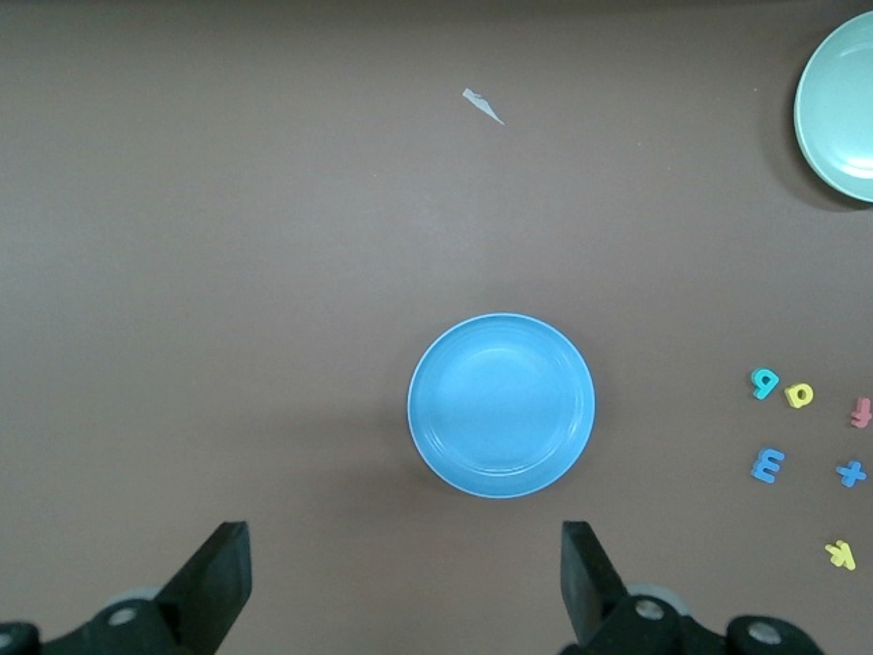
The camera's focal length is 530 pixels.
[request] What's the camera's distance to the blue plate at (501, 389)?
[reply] The depth is 57.2 centimetres.
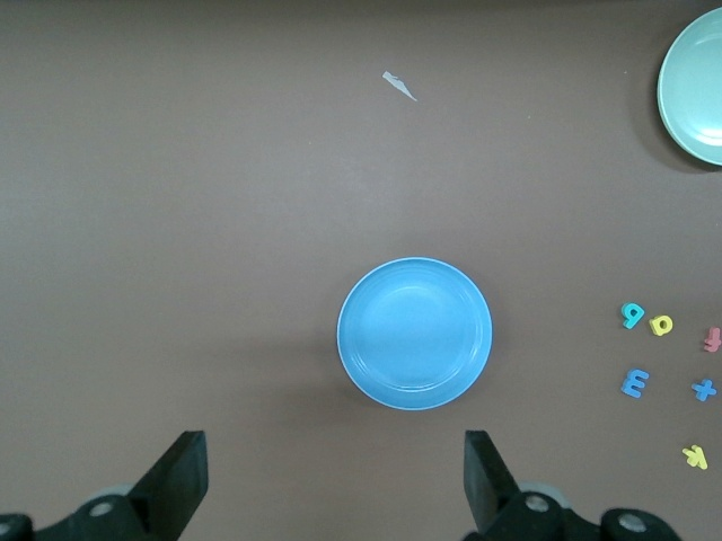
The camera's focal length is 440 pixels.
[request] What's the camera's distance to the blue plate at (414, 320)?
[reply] The depth is 57.1 centimetres.
